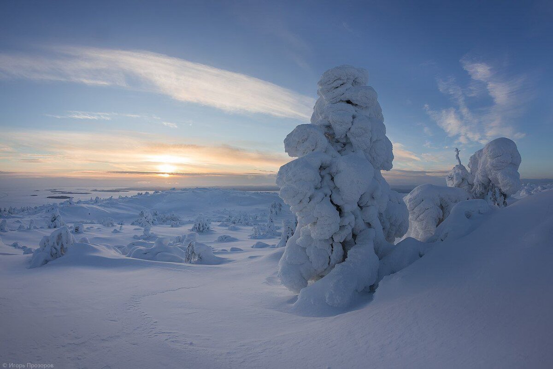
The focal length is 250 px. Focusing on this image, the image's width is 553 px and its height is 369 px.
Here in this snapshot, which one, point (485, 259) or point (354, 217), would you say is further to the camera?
point (354, 217)

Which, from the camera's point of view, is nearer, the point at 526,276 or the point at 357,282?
the point at 526,276

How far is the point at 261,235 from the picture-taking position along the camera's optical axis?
31656mm

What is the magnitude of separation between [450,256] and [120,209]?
66229 mm

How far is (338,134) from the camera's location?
9312 mm

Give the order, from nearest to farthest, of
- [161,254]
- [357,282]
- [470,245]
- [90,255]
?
[470,245]
[357,282]
[90,255]
[161,254]

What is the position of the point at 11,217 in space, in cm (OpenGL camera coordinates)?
(-3899, -478, -3738)

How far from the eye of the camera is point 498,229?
5469mm

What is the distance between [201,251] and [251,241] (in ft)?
39.9

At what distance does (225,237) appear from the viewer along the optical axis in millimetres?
28156

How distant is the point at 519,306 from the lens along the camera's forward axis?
3.45 m

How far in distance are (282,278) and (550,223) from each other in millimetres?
6124

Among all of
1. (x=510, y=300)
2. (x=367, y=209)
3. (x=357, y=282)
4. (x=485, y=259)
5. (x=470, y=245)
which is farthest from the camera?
(x=367, y=209)

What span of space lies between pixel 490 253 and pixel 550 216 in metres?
1.24

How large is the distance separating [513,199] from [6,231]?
3916cm

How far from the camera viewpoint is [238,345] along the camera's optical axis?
442 cm

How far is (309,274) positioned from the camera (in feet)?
25.7

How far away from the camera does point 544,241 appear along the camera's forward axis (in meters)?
4.20

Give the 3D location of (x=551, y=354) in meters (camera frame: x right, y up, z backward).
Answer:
(2.86, -1.77, -2.64)

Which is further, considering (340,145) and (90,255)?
(90,255)

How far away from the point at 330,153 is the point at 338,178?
53.8 inches

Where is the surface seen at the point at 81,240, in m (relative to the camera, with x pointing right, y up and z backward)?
(-12.13, -3.48, -15.80)

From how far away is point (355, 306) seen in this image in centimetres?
632
